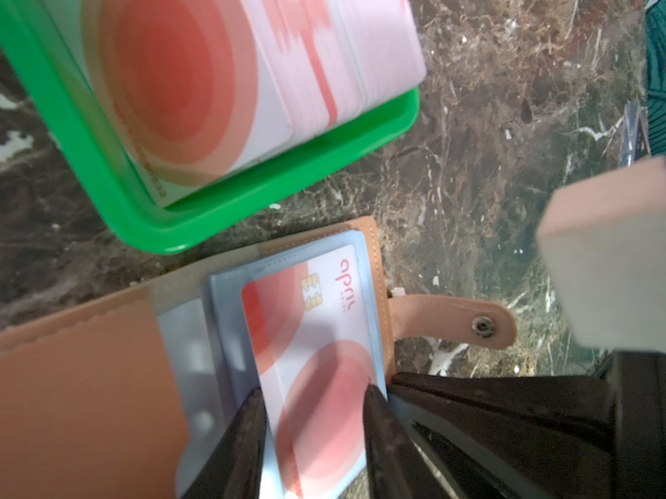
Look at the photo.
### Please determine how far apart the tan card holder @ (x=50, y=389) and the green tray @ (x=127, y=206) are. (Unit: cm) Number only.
6.5

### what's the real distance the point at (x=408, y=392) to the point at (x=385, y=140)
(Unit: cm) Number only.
10.1

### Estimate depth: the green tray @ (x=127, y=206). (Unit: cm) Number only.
5.3

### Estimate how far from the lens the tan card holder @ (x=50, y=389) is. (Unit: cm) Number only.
7.5

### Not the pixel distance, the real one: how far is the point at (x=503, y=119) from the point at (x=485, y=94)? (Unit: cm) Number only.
2.4

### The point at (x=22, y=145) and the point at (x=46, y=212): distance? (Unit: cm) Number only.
1.8

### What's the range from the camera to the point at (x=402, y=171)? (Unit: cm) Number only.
14.8

